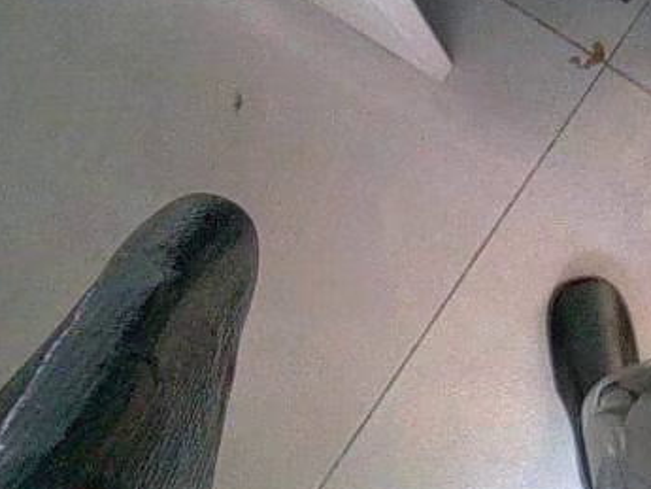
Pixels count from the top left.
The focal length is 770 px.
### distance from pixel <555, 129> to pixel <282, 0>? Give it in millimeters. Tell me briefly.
The real-world distance between pixel <555, 129> and pixel <282, 0> is approximately 257 millimeters.

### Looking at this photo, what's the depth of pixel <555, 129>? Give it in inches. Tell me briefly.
The distance from the camera to pixel <555, 129> is 24.1 inches.

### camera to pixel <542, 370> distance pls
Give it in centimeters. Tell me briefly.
Seen from the camera, pixel <542, 370> lies at a depth of 62.7 centimeters.

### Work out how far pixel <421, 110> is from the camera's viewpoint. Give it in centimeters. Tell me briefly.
Relative to the camera, pixel <421, 110> sits at a depth of 63.8 centimeters.

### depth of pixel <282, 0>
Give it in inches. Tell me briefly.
The z-distance from the camera to pixel <282, 0> is 26.0 inches.

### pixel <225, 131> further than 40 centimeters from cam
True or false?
True.

